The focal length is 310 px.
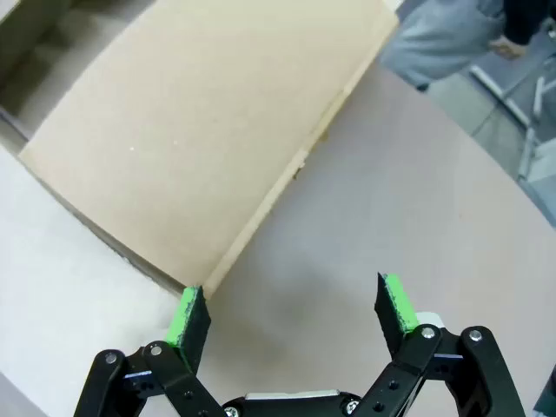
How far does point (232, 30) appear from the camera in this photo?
0.15 m

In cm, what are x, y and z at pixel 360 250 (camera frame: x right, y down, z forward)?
(7.3, 3.2, 27.5)

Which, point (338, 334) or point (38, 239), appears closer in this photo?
point (38, 239)

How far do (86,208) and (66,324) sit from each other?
67 mm

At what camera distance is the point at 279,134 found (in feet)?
0.53

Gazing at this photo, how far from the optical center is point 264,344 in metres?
0.25

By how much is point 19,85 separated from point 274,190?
33.7 cm

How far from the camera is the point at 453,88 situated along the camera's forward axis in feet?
4.59

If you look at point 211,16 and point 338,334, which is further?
point 338,334

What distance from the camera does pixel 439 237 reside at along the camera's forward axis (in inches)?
11.33

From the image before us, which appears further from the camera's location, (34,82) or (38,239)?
(34,82)

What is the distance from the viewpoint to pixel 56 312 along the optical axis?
0.14 metres

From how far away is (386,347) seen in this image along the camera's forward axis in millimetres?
266

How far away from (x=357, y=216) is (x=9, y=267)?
0.891 feet

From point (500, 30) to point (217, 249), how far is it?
83.3 centimetres

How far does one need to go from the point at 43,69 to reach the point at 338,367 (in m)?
0.44

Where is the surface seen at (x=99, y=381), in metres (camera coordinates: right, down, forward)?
(-0.056, 0.052, 0.078)

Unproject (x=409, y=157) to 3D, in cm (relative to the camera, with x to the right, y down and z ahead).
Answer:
(13.1, -5.7, 29.5)

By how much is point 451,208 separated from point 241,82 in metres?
0.25

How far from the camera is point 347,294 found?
268mm

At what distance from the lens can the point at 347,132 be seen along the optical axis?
289 mm
